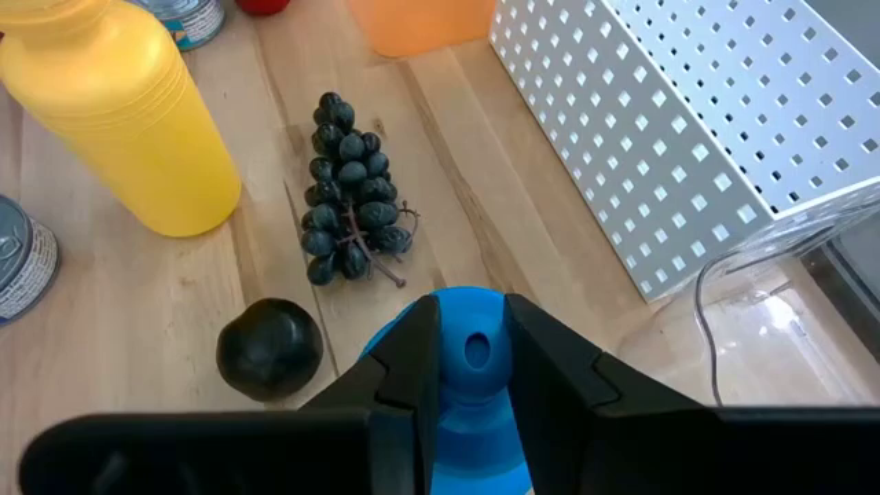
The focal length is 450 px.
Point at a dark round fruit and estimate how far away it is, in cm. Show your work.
Location: (270, 343)
Opposite edges: (234, 387), (307, 313)
Size in pixels = √((307 - 234)² + (387 - 313)²) = 104 px
Physical size ≈ 5.4 cm
Depth = focal length × physical size / size in pixels = 450 × 5.4 / 104 = 23.4 cm
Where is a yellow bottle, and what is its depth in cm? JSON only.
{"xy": [124, 117], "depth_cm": 20.8}
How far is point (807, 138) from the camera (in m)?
0.310
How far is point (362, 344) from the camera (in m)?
0.288
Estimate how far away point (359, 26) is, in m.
0.418
